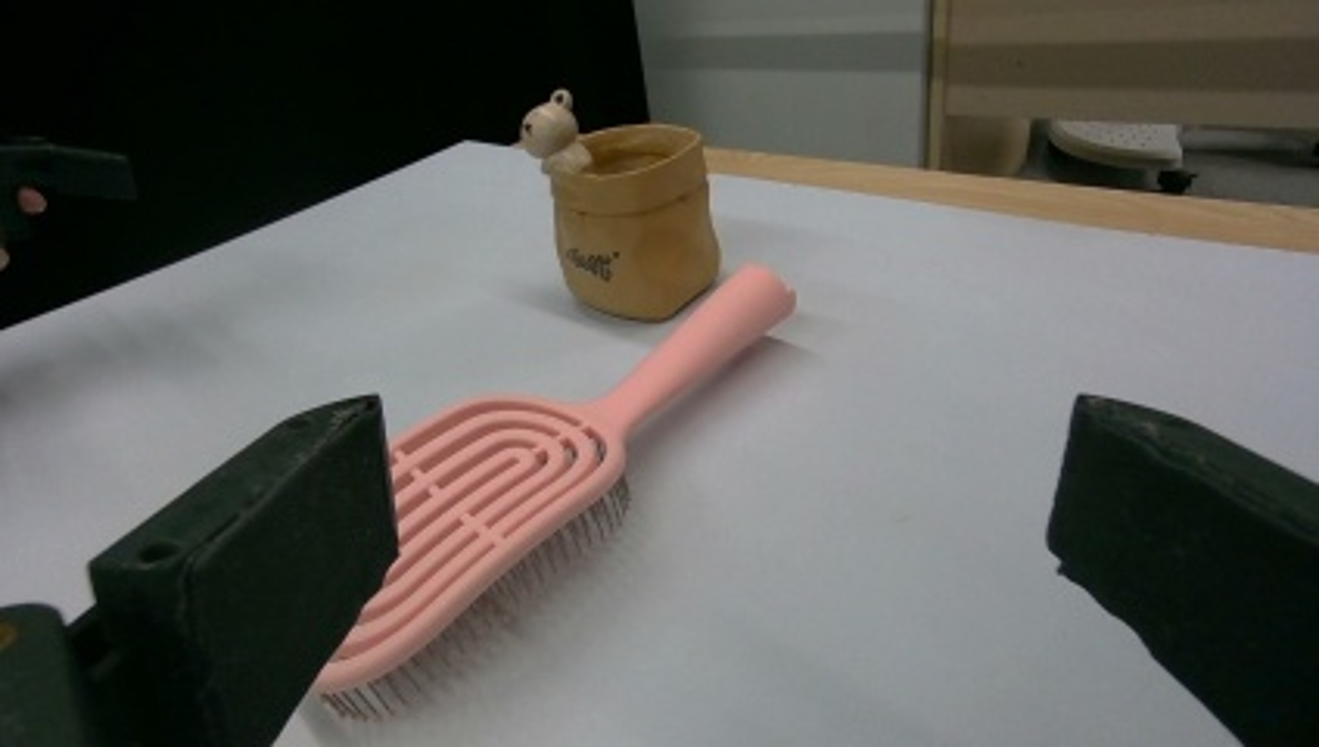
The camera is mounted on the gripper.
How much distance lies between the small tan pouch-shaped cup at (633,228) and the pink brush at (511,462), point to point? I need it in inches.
5.3 in
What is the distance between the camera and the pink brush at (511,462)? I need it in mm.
219 mm
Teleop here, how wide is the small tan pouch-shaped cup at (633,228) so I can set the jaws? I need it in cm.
7.4 cm
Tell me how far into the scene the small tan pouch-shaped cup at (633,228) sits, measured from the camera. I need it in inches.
12.1 in
